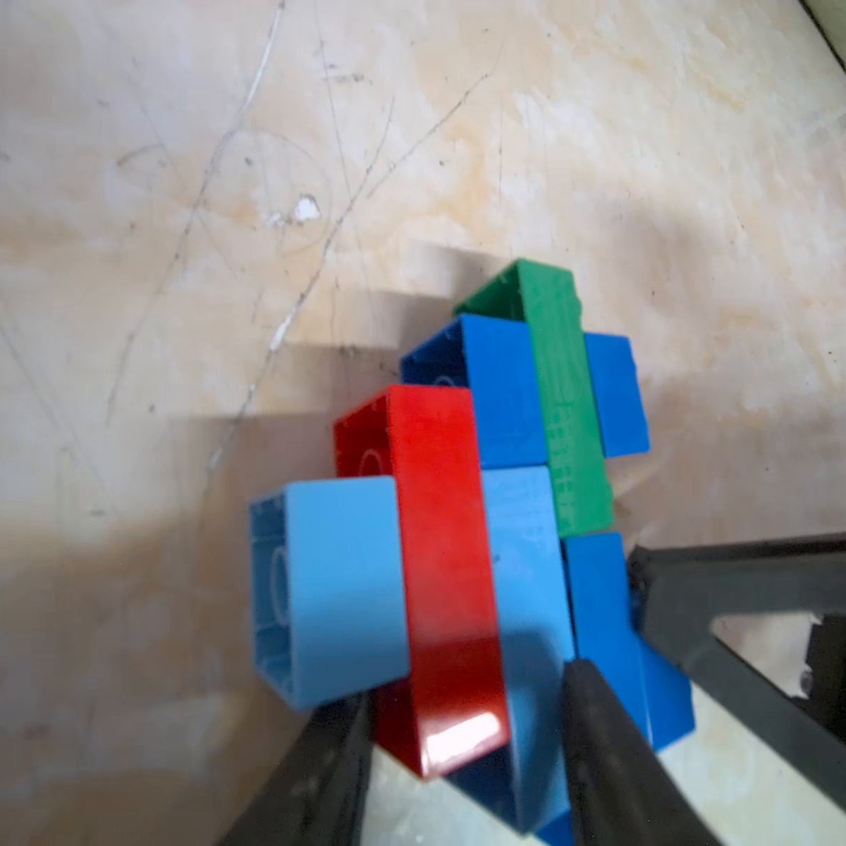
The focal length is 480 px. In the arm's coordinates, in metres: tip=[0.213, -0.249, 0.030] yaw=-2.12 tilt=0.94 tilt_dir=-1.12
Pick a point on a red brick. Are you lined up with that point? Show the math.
Red brick: at (442, 527)
Spot straight below the gripper: (466, 687)
Error right in the picture: about -0.014 m
Error up in the picture: about 0.028 m
Picture right, in the arm's axes = (cos(yaw), sin(yaw)) = (cos(-2.12), sin(-2.12)) = (-0.522, -0.853)
Picture up, in the arm's axes = (-sin(yaw), cos(yaw)) = (0.853, -0.522)
Move = error right * picture right + error up * picture up = -0.014 * (-0.522, -0.853) + 0.028 * (0.853, -0.522) = (0.031, -0.003) m
New position = tip + move = (0.213, -0.249) + (0.031, -0.003) = (0.244, -0.252) m
Length of the move = sqrt(0.031^2 + (-0.003)^2) = 0.031 m
Lined up (within 0.02 m)? 0.031 >= 0.02, so no
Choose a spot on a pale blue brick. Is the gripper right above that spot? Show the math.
Pale blue brick: at (522, 555)
Spot straight below the gripper: (466, 687)
Error right in the picture: about 0.006 m
Error up in the picture: about 0.024 m
Picture right, in the arm's axes = (cos(yaw), sin(yaw)) = (cos(-2.12), sin(-2.12)) = (-0.522, -0.853)
Picture up, in the arm's axes = (-sin(yaw), cos(yaw)) = (0.853, -0.522)
Move = error right * picture right + error up * picture up = 0.006 * (-0.522, -0.853) + 0.024 * (0.853, -0.522) = (0.017, -0.018) m
New position = tip + move = (0.213, -0.249) + (0.017, -0.018) = (0.230, -0.267) m
Length of the move = sqrt(0.017^2 + (-0.018)^2) = 0.025 m
Lined up (within 0.02 m)? 0.025 >= 0.02, so no
